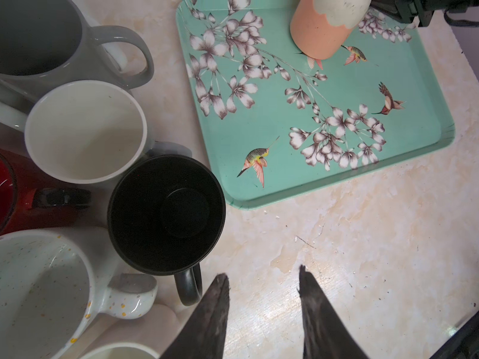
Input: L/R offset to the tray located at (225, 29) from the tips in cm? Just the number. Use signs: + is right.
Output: -5.6
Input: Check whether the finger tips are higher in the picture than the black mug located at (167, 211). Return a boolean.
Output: false
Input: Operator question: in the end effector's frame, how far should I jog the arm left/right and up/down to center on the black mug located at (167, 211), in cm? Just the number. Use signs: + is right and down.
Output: -11.8, 6.5
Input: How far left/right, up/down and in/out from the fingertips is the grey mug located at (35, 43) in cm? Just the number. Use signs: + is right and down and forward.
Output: -20.1, -10.4, 14.6
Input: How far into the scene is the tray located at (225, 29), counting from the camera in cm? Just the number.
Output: 31.6
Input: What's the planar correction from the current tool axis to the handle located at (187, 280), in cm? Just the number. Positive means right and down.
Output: -6.1, 5.9
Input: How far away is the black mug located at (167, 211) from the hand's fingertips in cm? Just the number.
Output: 19.6
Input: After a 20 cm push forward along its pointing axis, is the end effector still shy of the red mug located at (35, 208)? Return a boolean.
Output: false
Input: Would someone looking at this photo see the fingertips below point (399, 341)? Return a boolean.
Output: false
